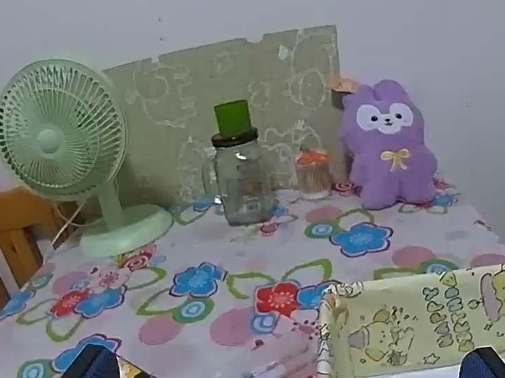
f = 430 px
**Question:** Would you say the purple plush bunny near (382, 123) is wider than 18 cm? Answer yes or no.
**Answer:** no

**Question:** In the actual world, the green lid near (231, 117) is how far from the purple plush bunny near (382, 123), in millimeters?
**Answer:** roughly 229 mm

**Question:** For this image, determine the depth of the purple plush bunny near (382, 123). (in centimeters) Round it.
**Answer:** roughly 64 cm

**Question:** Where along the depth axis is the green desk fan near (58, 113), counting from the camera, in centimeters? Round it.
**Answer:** roughly 50 cm

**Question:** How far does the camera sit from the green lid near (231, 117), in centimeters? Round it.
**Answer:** roughly 61 cm

